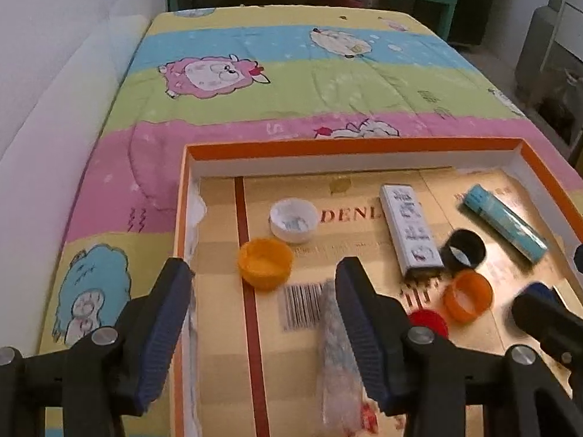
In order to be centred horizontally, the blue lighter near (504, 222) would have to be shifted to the left.
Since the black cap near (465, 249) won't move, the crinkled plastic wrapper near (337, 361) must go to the right in the image to meet it.
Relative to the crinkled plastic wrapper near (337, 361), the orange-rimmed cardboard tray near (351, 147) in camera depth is farther.
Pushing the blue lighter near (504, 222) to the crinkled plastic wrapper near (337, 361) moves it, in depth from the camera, closer
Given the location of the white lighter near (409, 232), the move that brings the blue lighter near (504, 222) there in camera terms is 3 inches left, 0 inches down and 0 inches back.
